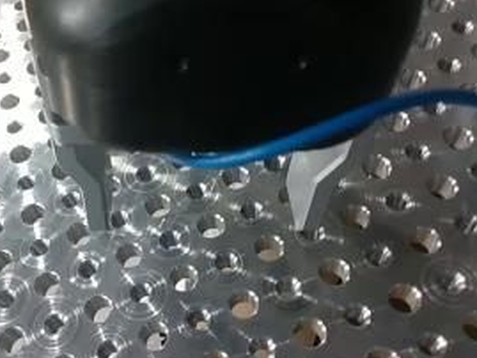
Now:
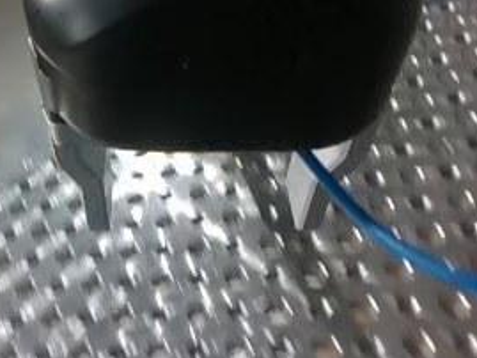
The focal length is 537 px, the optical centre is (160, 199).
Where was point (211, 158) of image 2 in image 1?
hidden
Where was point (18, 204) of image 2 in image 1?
out of view
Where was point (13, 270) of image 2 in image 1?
out of view
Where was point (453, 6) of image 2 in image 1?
out of view
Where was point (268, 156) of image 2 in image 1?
hidden
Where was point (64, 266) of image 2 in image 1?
out of view
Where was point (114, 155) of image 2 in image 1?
[5, 75]
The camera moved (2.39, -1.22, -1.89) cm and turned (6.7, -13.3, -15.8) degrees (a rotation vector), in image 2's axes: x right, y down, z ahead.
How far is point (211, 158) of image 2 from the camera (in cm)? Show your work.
Same point in image 1: hidden, so can't triangulate
Depth ≈ 24.5 cm
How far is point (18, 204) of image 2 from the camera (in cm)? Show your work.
Same point in image 1: out of view, so can't triangulate
Depth ≈ 25.2 cm
